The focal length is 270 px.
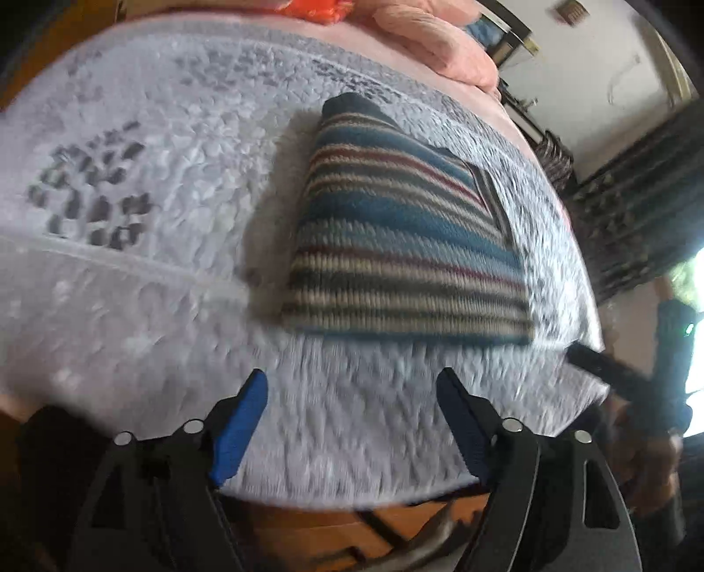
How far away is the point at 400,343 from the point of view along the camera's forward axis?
0.202 m

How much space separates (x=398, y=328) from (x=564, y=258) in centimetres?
54.1

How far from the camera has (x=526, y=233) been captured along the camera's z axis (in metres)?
0.379

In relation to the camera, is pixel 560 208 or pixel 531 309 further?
pixel 560 208

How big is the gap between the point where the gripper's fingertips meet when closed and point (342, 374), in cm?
4.4

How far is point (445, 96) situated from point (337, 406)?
0.683m

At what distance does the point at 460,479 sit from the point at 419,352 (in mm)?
116

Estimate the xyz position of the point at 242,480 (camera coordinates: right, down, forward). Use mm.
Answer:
(-58, 96, 111)

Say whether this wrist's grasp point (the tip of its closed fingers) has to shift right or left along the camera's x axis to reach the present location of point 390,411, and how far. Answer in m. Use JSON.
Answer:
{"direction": "right", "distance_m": 0.028}

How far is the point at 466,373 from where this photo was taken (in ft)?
0.725

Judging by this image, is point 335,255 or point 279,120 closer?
point 335,255

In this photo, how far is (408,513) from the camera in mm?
155

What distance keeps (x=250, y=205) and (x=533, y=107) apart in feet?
7.905

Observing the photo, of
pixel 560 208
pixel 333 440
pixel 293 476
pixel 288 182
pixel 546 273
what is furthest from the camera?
pixel 560 208

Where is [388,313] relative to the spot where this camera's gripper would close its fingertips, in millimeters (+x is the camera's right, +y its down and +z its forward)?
(24, -26, 41)

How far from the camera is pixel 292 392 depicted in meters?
0.153

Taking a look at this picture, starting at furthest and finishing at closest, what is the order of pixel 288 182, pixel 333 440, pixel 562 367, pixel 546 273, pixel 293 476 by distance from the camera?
pixel 546 273, pixel 562 367, pixel 288 182, pixel 333 440, pixel 293 476

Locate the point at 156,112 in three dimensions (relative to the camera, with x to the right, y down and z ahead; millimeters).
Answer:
(-191, -183, 163)

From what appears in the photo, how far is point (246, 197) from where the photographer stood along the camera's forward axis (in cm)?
18.2

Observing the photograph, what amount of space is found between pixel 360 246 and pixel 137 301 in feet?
0.474

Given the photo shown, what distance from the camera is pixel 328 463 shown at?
0.462ft

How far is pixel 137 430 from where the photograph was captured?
94 mm

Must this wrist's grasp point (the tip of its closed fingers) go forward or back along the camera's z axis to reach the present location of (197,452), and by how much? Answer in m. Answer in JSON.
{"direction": "back", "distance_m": 0.072}

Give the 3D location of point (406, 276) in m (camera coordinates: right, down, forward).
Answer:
(0.037, -0.016, 0.180)

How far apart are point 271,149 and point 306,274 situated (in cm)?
13.7

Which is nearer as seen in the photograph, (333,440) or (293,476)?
(293,476)

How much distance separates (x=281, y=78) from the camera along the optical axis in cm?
25.2
